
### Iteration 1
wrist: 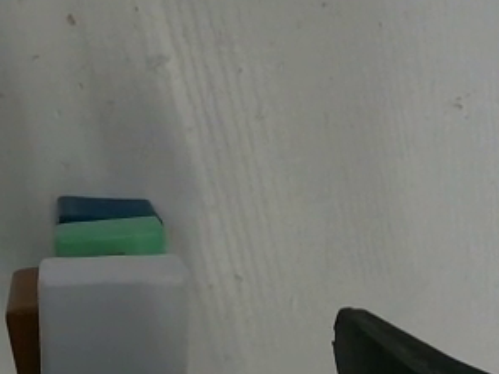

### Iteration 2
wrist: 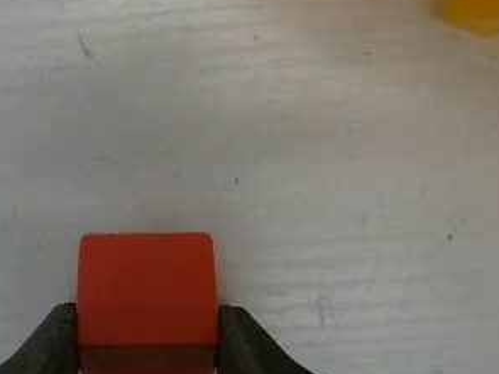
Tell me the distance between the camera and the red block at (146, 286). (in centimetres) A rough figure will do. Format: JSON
{"value_cm": 14}
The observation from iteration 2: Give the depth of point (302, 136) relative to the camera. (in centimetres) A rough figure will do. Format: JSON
{"value_cm": 15}
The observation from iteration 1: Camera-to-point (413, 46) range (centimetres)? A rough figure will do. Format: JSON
{"value_cm": 24}
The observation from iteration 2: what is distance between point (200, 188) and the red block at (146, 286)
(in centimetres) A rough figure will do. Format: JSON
{"value_cm": 3}
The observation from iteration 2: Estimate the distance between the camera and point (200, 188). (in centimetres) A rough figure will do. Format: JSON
{"value_cm": 15}
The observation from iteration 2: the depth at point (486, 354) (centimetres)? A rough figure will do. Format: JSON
{"value_cm": 17}
